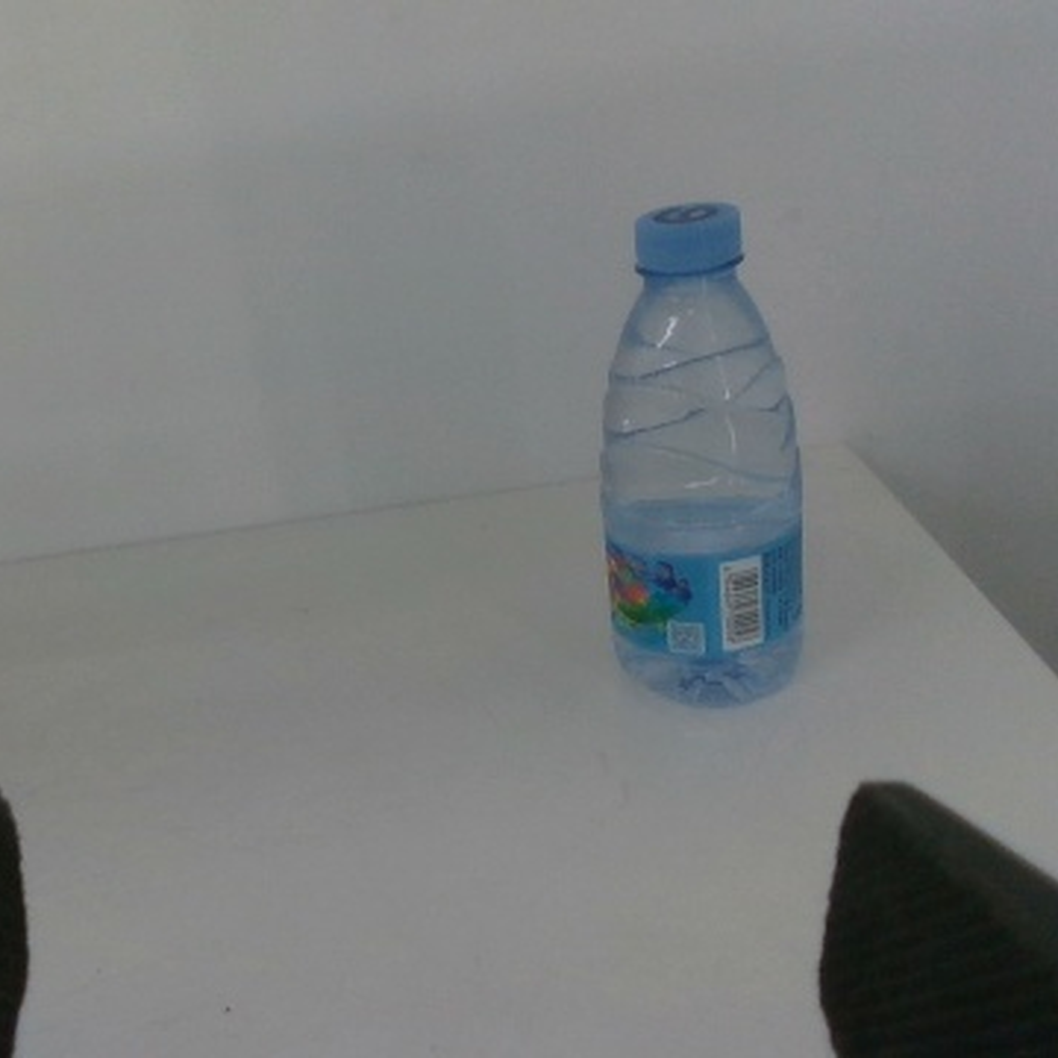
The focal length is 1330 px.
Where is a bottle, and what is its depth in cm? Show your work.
Position in the image: (697, 409)
Opposite edges: (702, 204), (702, 703)
Size in the image = 703 - 204 = 499 px
Physical size ≈ 16.4 cm
Distance from the camera = focal length · physical size / size in the image = 1330 · 16.4 / 499 = 43.7 cm
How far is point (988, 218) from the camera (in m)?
0.58
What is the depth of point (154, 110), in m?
0.56
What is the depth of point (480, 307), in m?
0.60
